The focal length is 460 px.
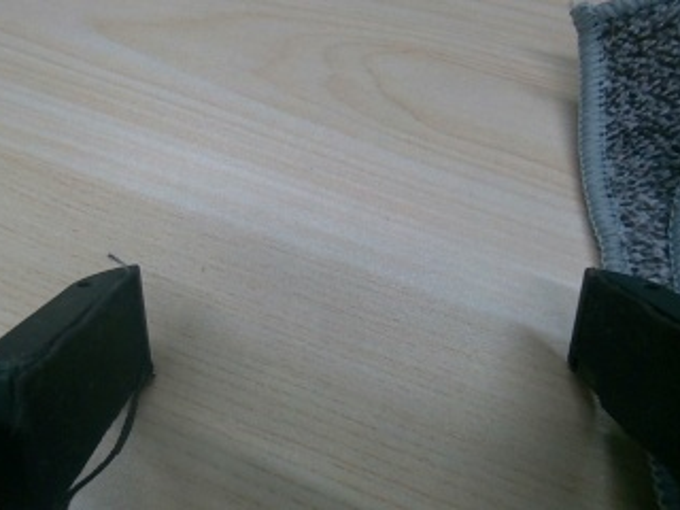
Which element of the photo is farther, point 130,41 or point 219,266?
point 130,41

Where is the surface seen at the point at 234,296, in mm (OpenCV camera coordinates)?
(-24, 9, 104)

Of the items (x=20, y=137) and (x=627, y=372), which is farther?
(x=20, y=137)

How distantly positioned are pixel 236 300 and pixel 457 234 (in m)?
0.06

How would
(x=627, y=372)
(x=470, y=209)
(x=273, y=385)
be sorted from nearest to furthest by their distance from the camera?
(x=627, y=372) → (x=273, y=385) → (x=470, y=209)

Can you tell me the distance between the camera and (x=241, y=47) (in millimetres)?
143

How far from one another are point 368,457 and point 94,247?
0.08m

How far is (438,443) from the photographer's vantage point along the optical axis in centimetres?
9.2

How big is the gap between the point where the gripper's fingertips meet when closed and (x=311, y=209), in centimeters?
2.1

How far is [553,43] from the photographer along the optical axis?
150mm

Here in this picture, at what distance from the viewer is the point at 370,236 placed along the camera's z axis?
4.45 inches

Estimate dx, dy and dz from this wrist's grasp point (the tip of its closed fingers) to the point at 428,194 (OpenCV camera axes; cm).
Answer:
(1.9, -2.2, 0.7)

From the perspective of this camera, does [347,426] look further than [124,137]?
No

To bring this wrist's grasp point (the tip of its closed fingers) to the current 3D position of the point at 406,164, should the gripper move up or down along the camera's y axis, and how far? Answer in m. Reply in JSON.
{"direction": "up", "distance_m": 0.030}

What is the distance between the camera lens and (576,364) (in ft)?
0.32

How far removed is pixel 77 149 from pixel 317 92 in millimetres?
69

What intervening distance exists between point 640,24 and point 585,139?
1.16 inches

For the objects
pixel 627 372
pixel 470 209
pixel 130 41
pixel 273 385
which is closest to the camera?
pixel 627 372

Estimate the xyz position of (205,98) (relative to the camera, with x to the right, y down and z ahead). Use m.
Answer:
(-0.039, -0.045, 0.132)

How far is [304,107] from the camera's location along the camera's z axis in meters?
0.13

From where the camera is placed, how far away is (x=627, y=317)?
0.07m

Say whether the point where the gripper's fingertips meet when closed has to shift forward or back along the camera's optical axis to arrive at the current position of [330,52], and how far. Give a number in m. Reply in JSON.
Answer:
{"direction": "forward", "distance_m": 0.031}

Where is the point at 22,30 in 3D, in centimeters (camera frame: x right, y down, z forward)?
(-10.3, -7.2, 14.3)

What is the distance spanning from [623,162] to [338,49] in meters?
0.09

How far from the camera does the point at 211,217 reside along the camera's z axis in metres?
0.11

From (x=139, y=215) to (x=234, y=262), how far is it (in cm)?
2.8

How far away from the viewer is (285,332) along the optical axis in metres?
0.10
